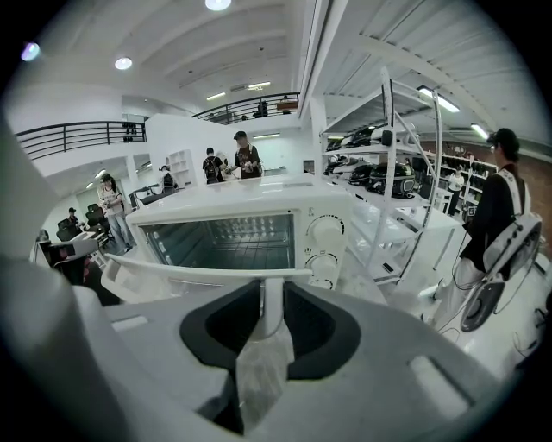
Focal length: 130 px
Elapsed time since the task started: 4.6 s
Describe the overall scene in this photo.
A white countertop oven with its door open sits in front of the camera in a large, bright indoor space. Several people are standing around in the background, and there are shelves on the right and upper-level railings further back. The view is strongly curved, as if through a fisheye lens.
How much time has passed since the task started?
4.6 s
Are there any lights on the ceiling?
Yes, there are several.
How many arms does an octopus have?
Eight
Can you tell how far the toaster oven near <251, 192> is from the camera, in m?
About 0.19 meters
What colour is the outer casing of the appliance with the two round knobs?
White
